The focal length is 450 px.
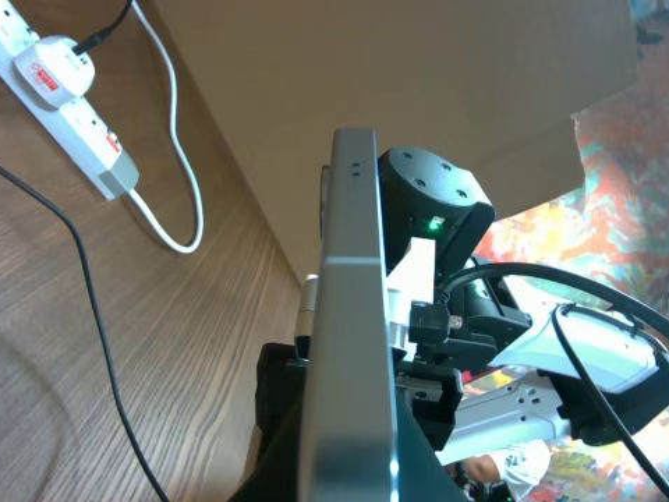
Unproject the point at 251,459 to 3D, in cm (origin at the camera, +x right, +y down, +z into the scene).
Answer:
(-10.0, 25.1, 54.4)

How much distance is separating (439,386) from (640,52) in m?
2.623

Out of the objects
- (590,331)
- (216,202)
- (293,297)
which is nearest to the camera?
(590,331)

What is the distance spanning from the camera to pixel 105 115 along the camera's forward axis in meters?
0.523

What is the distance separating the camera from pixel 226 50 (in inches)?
31.66

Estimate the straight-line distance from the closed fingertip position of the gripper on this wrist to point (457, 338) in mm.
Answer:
204

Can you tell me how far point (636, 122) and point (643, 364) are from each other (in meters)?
2.388

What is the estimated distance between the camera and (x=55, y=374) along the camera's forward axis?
1.095 ft

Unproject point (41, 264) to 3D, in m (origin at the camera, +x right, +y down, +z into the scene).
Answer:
(-0.230, 0.010, 0.359)

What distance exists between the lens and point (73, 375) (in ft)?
1.140

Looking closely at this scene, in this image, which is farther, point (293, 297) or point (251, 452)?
point (293, 297)

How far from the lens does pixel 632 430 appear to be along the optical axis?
0.409 metres

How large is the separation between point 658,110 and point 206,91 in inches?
93.96

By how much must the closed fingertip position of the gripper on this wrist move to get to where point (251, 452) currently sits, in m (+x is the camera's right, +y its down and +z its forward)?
(-0.103, 0.212, 0.456)

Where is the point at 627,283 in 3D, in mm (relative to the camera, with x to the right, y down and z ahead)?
(1678, 187, 2513)

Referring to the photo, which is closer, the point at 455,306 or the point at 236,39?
the point at 455,306

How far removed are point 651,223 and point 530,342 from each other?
263.0 cm

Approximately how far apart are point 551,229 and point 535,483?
1.302m

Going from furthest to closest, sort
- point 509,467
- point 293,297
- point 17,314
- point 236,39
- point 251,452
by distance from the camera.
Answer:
1. point 509,467
2. point 293,297
3. point 236,39
4. point 251,452
5. point 17,314

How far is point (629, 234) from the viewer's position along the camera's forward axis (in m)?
2.422

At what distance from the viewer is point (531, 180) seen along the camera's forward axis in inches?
35.95

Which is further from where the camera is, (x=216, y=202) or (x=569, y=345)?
(x=216, y=202)

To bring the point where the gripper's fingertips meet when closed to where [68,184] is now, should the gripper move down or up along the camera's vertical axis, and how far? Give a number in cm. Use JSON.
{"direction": "up", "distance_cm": 9.5}

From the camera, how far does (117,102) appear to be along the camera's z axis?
557 mm

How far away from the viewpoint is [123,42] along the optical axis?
634 millimetres

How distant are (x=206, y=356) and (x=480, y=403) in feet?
1.031

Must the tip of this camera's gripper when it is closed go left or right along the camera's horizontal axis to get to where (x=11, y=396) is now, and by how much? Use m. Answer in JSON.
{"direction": "left", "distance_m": 0.211}
